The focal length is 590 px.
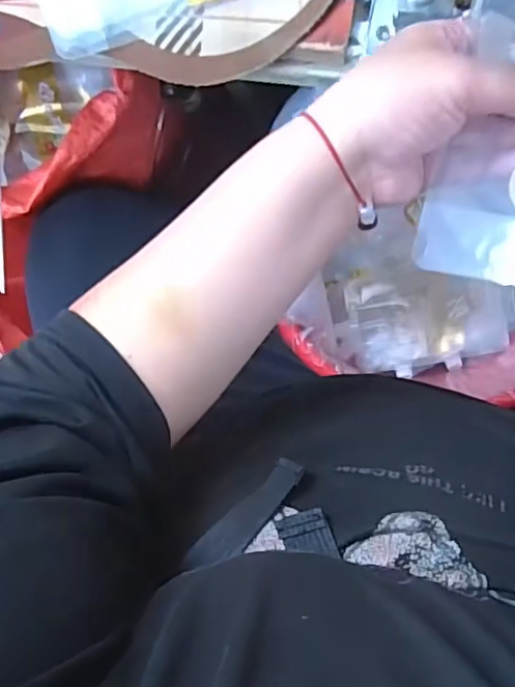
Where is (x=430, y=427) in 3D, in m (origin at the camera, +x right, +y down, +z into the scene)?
(0.114, 0.057, 0.385)

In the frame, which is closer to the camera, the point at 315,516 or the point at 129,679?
the point at 129,679

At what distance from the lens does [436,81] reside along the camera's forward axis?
0.952ft

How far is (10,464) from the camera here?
10.52 inches

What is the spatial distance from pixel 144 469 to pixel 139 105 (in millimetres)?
387

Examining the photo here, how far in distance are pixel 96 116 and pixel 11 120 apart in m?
0.14

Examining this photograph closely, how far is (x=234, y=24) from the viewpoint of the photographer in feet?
1.35

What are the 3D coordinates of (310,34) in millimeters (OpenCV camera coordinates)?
(34, -197, 405)

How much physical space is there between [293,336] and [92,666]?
1.347 ft

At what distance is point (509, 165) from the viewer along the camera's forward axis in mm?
326

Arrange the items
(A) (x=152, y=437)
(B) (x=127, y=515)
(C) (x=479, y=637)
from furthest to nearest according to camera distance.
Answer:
(A) (x=152, y=437), (B) (x=127, y=515), (C) (x=479, y=637)

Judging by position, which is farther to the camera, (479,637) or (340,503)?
(340,503)

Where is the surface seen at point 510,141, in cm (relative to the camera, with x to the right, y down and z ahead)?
(13.4, -10.5, 32.8)

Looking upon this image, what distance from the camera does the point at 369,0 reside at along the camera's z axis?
407 mm

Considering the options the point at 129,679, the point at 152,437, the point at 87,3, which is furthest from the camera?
the point at 87,3

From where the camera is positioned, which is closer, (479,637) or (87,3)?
(479,637)

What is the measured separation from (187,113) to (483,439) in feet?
1.71

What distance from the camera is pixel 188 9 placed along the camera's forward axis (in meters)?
0.41

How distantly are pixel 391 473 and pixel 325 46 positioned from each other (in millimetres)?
277

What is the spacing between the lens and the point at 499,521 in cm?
30.0

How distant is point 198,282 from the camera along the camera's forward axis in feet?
0.99

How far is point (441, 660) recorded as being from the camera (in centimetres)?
20.7

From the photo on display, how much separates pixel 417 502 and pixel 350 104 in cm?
20.3
